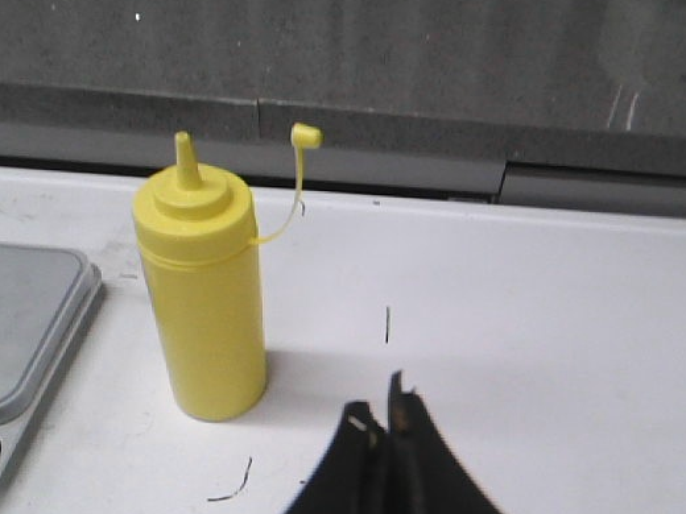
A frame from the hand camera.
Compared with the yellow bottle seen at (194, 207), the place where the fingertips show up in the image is lower.
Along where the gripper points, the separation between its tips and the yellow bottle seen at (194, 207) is 21.0 cm.
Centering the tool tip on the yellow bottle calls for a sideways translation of 9.2 cm to the left.
